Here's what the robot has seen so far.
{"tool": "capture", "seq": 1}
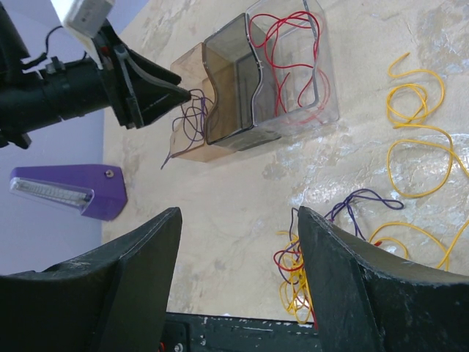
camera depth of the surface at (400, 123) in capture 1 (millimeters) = 287
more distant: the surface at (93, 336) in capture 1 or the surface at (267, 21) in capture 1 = surface at (267, 21) in capture 1
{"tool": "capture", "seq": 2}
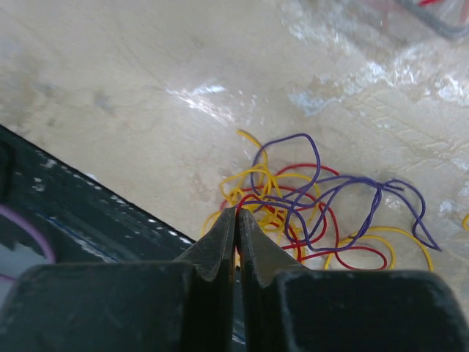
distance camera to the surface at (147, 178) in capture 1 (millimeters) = 590
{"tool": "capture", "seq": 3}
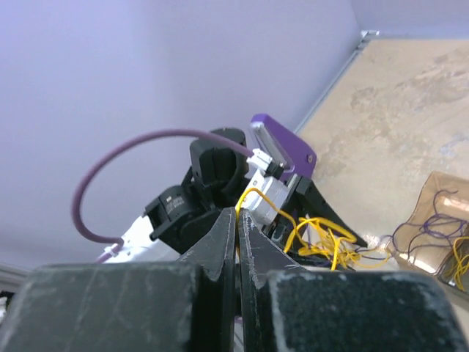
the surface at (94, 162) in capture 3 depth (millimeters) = 598
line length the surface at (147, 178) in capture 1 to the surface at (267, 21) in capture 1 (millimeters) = 371
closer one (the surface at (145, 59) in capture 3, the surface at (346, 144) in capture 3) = surface at (145, 59) in capture 3
